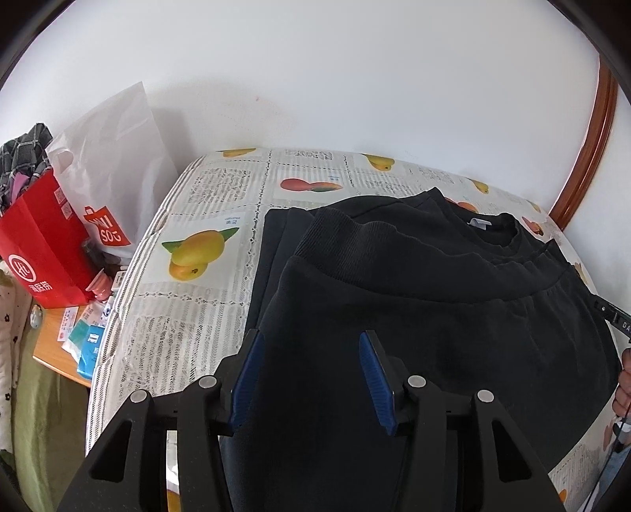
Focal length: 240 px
**the fruit-print tablecloth at x=197, y=299 or point x=428, y=139 nearer to camera**
The fruit-print tablecloth at x=197, y=299.

**Which of these two is further from the camera: point x=124, y=242, point x=144, y=352?**
Point x=124, y=242.

**Of point x=289, y=468 and point x=282, y=97, which has the smaller depth?**
Point x=289, y=468.

**Camera distance of point x=299, y=117? Report lengths in inches. No need to be exact.**
About 14 in.

**Point x=320, y=435 — depth? Report lengths in inches. No need to be exact.**
About 5 in.

**how far between point x=124, y=242 and the fruit-print tablecloth at x=197, y=299
Report lengths in inches. No need to be exact.**
About 11 in.

**What is the Euclidean distance between point x=299, y=117 and point x=320, y=435? Report lengths in inches. No need to be exact.**
About 17 in.

